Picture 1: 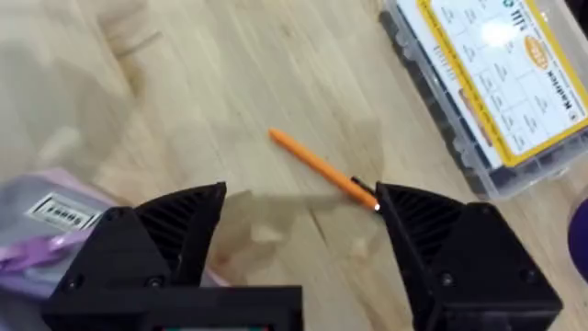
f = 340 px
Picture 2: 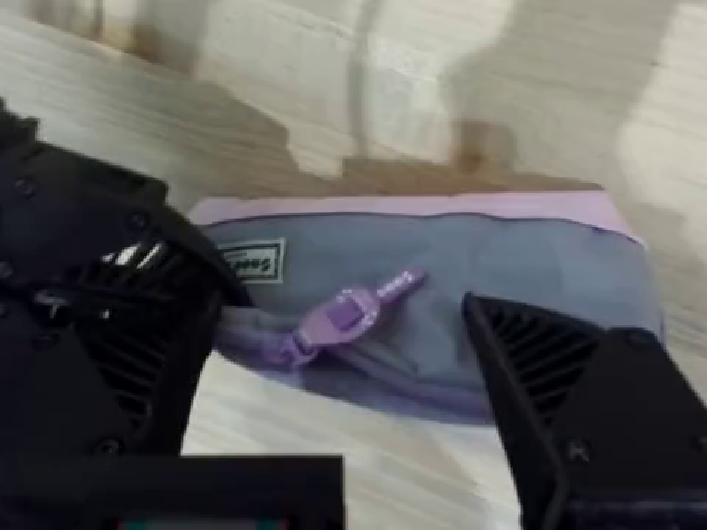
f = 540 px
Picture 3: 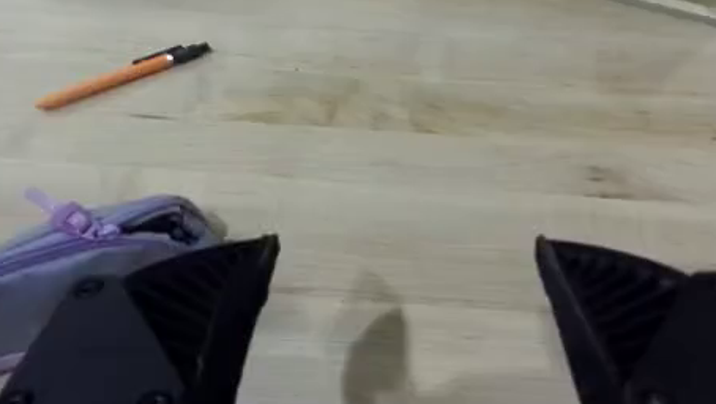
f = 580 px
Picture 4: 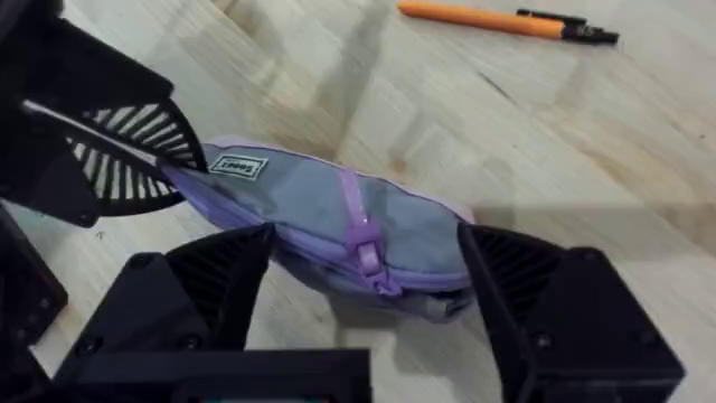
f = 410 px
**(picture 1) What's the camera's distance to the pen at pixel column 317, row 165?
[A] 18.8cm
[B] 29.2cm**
[B]

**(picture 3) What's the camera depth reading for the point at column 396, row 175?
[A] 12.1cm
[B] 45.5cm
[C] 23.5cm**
[B]

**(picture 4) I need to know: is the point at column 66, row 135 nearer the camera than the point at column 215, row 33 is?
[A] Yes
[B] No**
[A]

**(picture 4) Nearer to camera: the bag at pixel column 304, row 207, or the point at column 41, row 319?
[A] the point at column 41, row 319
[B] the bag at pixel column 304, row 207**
[B]

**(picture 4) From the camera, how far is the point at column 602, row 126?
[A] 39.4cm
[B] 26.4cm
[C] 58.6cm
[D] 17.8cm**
[B]

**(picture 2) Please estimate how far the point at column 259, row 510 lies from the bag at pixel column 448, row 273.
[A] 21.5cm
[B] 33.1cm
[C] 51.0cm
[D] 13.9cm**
[D]

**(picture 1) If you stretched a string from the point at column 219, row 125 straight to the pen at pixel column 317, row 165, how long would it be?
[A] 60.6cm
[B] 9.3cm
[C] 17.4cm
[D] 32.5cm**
[B]

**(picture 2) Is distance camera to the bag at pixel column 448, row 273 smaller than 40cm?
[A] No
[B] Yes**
[B]

